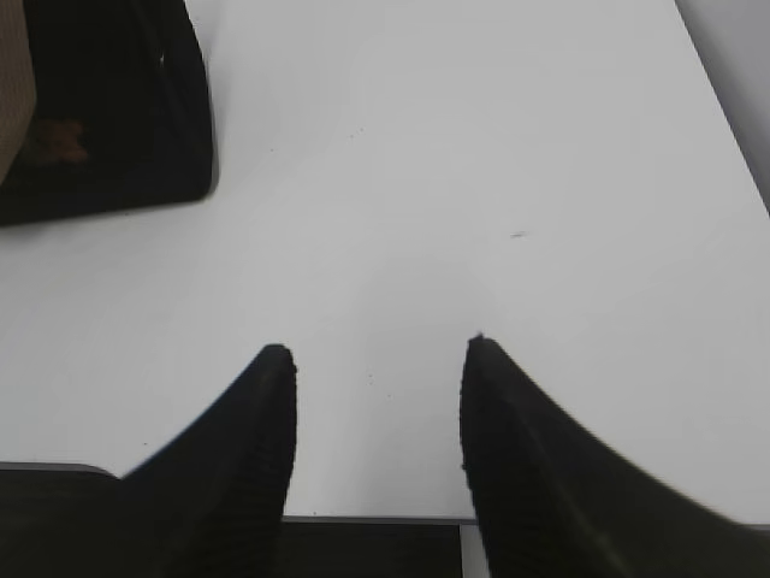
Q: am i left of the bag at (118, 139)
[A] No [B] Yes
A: A
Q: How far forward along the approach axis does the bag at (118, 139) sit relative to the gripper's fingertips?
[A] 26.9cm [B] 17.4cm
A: A
